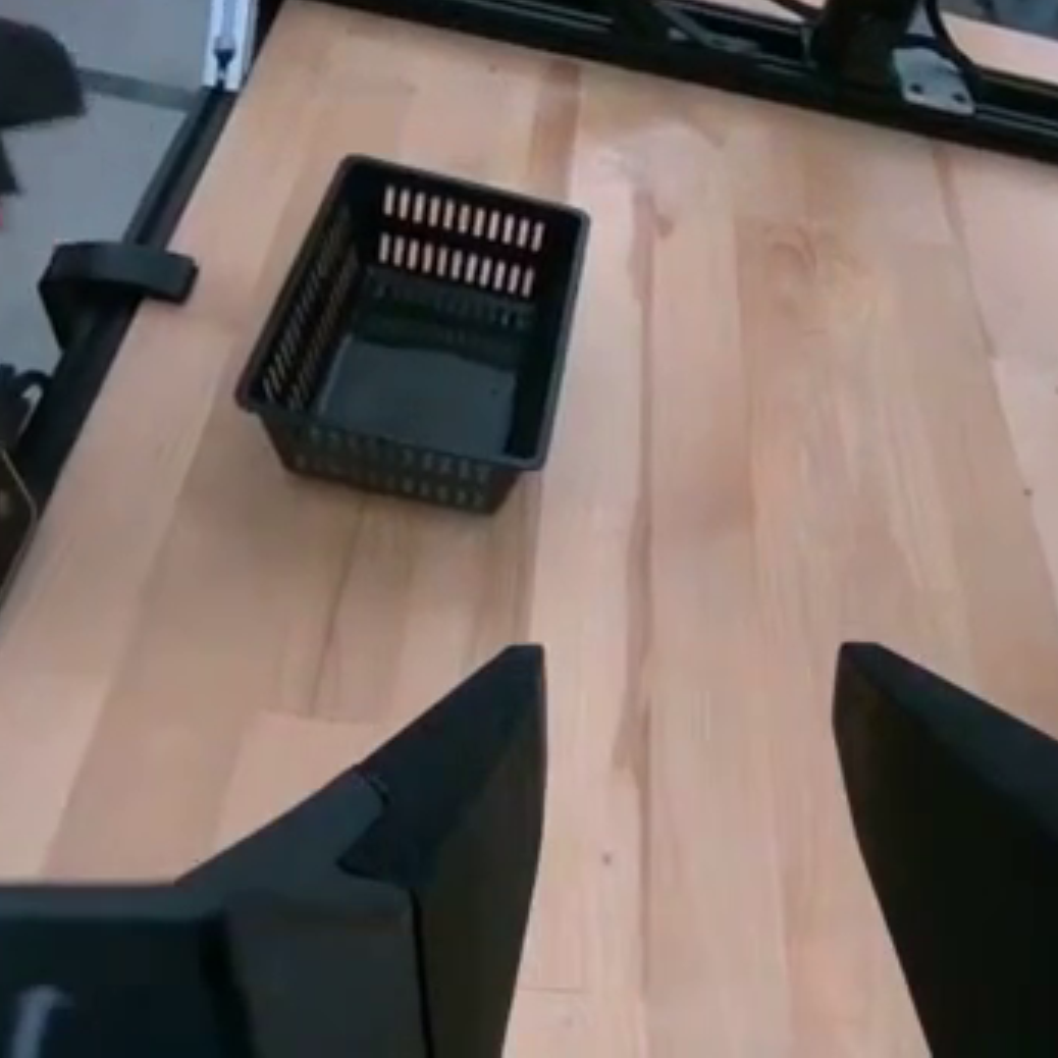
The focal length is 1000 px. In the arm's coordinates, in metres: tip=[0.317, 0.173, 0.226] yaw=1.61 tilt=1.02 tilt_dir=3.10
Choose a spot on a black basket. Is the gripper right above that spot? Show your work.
Black basket: pixel (402, 374)
Spot straight below the gripper: (527, 1048)
Error right in the picture: about -0.069 m
Error up in the picture: about 0.262 m
Picture right, in the arm's axes = (cos(yaw), sin(yaw)) = (cos(1.61), sin(1.61)) = (-0.039, 0.999)
Picture up, in the arm's axes = (-sin(yaw), cos(yaw)) = (-0.999, -0.039)
Move = error right * picture right + error up * picture up = -0.069 * (-0.039, 0.999) + 0.262 * (-0.999, -0.039) = (-0.259, -0.079) m
New position = tip + move = (0.317, 0.173) + (-0.259, -0.079) = (0.058, 0.094) m
Distance to move = sqrt((-0.259)^2 + (-0.079)^2) = 0.271 m
Lined up (within 0.02 m)? 0.271 >= 0.02, so no
